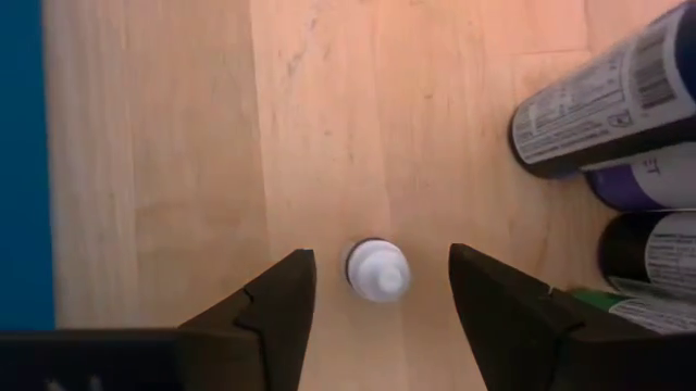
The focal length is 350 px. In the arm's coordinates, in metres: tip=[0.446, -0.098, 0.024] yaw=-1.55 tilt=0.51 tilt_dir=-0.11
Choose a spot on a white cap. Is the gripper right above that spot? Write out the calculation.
White cap: pixel (378, 269)
Going straight down, the gripper lands at: (385, 256)
Error right in the image ≈ -0.003 m
Error up in the image ≈ -0.004 m
Image right, in the arm's axes = (cos(yaw), sin(yaw)) = (cos(-1.55), sin(-1.55)) = (0.021, -1.000)
Image up, in the arm's axes = (-sin(yaw), cos(yaw)) = (1.000, 0.021)
Move = error right × image right + error up × image up = -0.003 × (0.021, -1.000) + (-0.004) × (1.000, 0.021) = (-0.004, 0.003) m
New position = tip + move = (0.446, -0.098) + (-0.004, 0.003) = (0.442, -0.095) m
Length of the move = √((-0.004)² + 0.003²) = 0.005 m
Lined up (within 0.02 m)? 0.005 < 0.02, so yes
